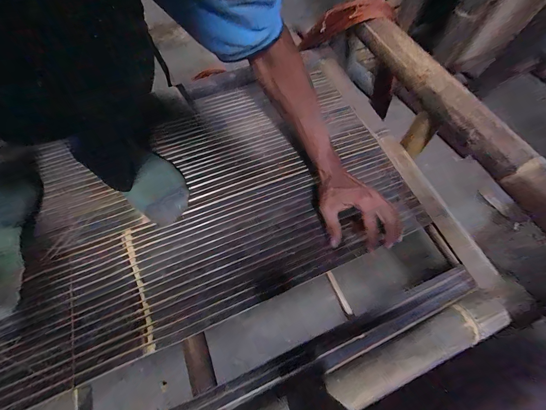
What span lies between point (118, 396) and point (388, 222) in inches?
25.91

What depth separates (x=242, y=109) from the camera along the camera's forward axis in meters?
0.555

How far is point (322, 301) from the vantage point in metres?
0.650

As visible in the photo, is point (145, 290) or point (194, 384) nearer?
point (194, 384)

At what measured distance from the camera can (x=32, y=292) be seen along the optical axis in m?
0.371

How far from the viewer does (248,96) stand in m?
0.552

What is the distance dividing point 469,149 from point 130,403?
32.91 inches

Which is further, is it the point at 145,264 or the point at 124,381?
the point at 124,381

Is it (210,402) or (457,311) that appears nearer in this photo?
(210,402)

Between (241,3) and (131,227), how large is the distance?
1.214 ft

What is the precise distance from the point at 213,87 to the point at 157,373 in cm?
68.1

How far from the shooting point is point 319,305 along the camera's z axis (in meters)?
0.649

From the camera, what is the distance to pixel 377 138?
0.524 metres

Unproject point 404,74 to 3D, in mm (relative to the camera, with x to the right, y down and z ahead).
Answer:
(255, -253, 482)

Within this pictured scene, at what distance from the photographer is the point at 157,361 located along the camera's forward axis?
2.002ft

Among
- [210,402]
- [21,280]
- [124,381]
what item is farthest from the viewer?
[124,381]

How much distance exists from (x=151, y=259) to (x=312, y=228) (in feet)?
0.896

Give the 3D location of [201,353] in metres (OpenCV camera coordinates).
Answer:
(-0.104, 0.216, 0.362)

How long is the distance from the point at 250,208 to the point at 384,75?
408 millimetres

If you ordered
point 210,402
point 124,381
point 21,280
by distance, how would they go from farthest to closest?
point 124,381 > point 21,280 > point 210,402

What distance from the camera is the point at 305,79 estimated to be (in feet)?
1.269

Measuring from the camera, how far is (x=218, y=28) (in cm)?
28.0

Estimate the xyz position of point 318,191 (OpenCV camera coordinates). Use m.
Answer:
(0.079, -0.023, 0.427)
